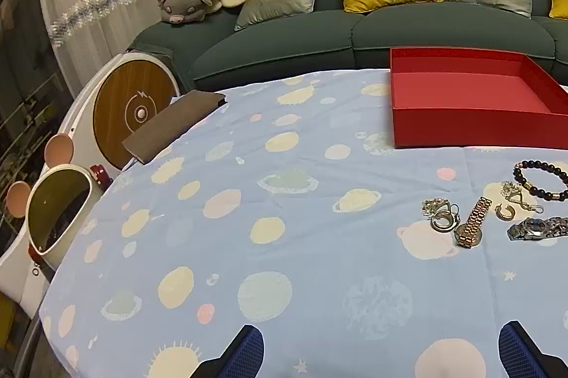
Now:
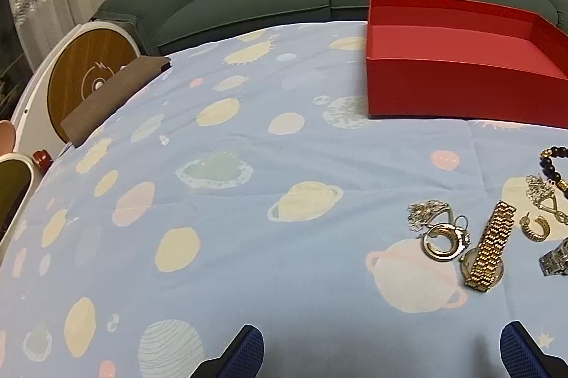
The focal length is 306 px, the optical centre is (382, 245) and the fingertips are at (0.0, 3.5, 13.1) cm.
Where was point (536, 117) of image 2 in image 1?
[513, 141]
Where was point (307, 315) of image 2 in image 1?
[361, 263]
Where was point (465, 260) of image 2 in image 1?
[457, 231]
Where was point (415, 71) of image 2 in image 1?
[424, 116]
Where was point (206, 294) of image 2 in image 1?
[293, 255]
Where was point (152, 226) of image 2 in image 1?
[243, 217]
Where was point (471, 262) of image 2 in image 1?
[460, 231]
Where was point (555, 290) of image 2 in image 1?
[519, 249]
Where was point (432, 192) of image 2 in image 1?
[437, 193]
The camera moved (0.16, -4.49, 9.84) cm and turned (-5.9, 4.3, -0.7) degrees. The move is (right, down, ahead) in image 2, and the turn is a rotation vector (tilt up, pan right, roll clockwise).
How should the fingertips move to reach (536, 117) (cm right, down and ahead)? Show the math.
Match in image 1: (513, 141)
Lens distortion: too large to triangulate
Depth ≈ 21.0 cm
Right of the camera ≈ 12.5 cm
Down from the camera ≈ -10.4 cm
From the fingertips = (right, down, depth) - fingertips = (12.5, -10.4, 21.0) - (0.0, 3.5, 13.1) = (12.5, -13.9, 7.9) cm
Between the fingers? no
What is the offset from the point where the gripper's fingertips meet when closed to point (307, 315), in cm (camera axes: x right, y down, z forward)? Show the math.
Match in image 1: (361, 263)
Lens distortion: small
Corrected for the turn = (361, 263) rotated by (5.9, -4.3, 0.7) degrees = (338, 231)
Shift in y = 231 - 315 = -84 px
Pixels from centre = 231 - 245 = -14 px
Depth = (focal length * move down - pixels from centre * move ahead) / shift = (306 * (-4.49) - (-14) * 9.84) / (-84) = (-1373.94 - (-137.76)) / (-84) = -1236.18 / (-84) = 14.7 cm
Right of the camera ≈ -3.7 cm
Down from the camera ≈ 3.5 cm
From the fingertips = (right, down, depth) - fingertips = (-3.7, 3.5, 14.7) - (0.0, 3.5, 13.1) = (-3.7, 0.0, 1.6) cm
Between the fingers? no
